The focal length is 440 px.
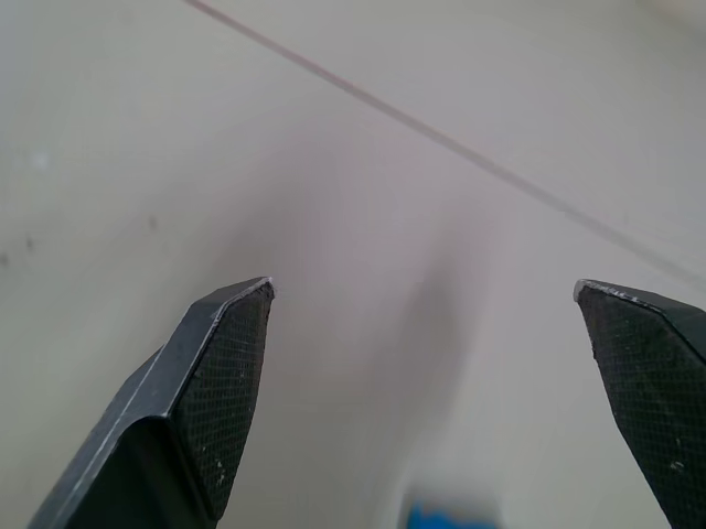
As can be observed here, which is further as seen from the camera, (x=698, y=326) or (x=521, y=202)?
(x=521, y=202)

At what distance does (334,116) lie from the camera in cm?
18.7

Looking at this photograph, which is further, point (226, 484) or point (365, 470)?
point (365, 470)

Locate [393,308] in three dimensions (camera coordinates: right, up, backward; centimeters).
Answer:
(1.6, -1.5, -15.0)

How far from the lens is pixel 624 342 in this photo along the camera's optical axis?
0.260ft

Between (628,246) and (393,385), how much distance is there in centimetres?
14.2

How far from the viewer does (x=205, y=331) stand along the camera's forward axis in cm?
6.8

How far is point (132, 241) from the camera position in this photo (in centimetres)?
13.7

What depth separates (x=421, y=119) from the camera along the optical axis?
202mm

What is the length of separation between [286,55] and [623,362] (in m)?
0.18

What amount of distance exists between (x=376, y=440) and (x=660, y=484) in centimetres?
7.2

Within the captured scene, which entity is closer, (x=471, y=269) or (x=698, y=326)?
(x=698, y=326)

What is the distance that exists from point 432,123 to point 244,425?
167mm

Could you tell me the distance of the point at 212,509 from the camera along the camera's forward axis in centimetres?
6.4

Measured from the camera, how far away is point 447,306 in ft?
0.51

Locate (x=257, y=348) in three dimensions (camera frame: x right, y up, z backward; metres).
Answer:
(-0.019, -0.018, -0.089)

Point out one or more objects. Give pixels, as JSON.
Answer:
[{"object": "blue block", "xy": [440, 524]}]

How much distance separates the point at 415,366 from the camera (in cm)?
14.2
